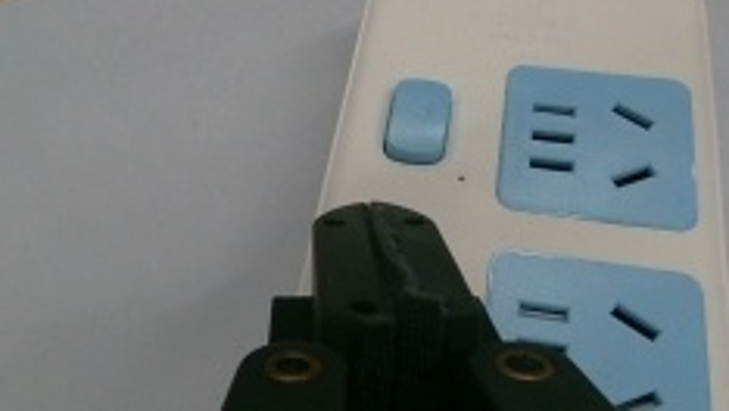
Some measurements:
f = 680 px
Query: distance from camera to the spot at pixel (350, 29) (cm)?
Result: 18.9 cm
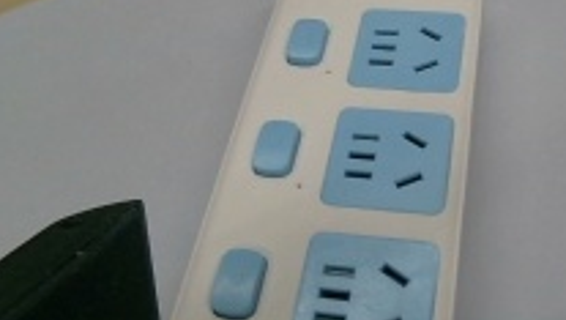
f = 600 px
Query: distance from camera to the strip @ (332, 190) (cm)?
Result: 16.5 cm
